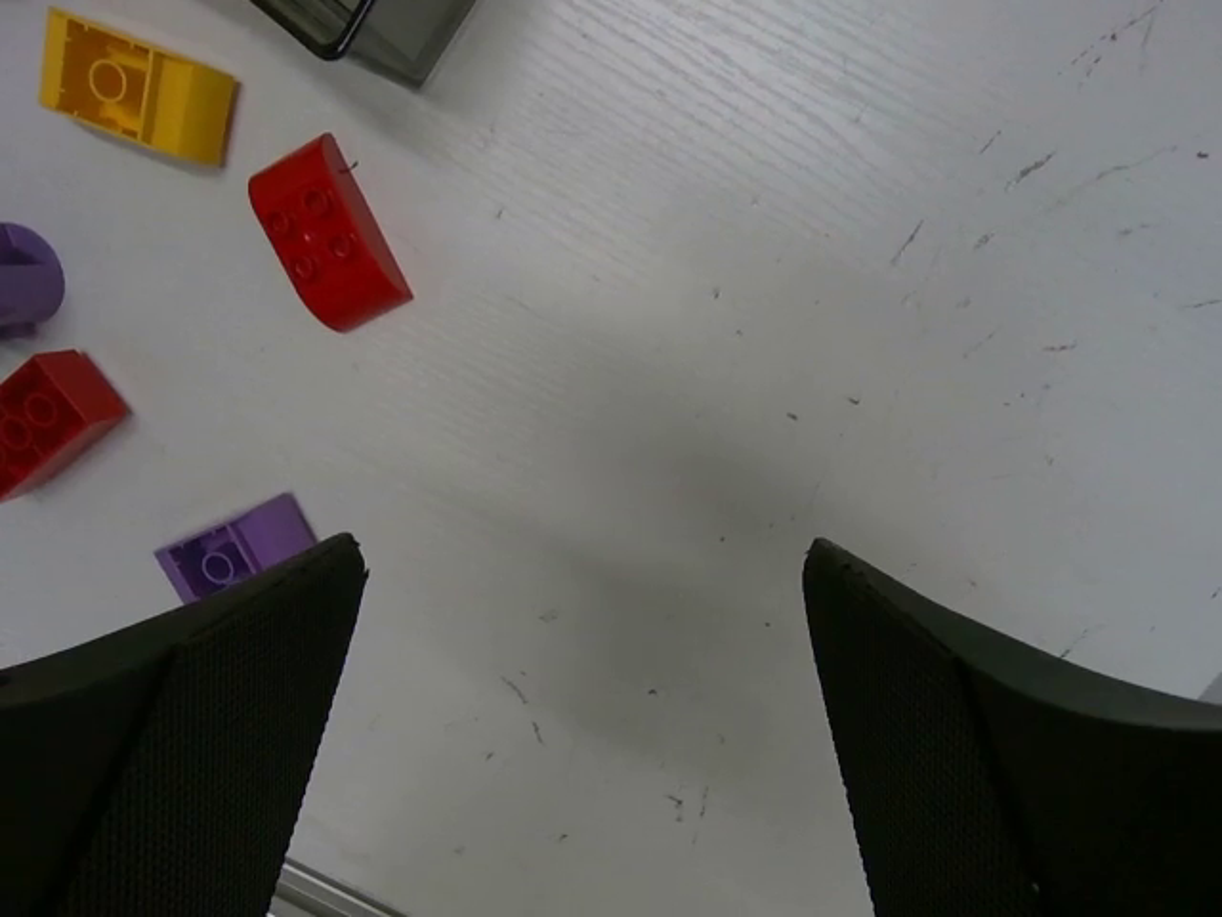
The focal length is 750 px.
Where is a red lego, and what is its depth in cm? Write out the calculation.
Location: (308, 199)
Opposite edges: (286, 158), (368, 317)
Size in the image = sqrt((368 - 286)**2 + (317 - 158)**2) = 179 px
True size ~ 5.9 cm
Depth = focal length * true size / size in the image = 750 * 5.9 / 179 = 24.7 cm
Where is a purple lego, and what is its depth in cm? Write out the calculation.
Location: (222, 554)
Opposite edges: (170, 578), (304, 518)
Size in the image = sqrt((304 - 170)**2 + (578 - 518)**2) = 147 px
True size ~ 5.7 cm
Depth = focal length * true size / size in the image = 750 * 5.7 / 147 = 29.1 cm
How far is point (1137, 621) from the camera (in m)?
0.278
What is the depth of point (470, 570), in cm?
30.4
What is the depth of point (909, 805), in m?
0.096
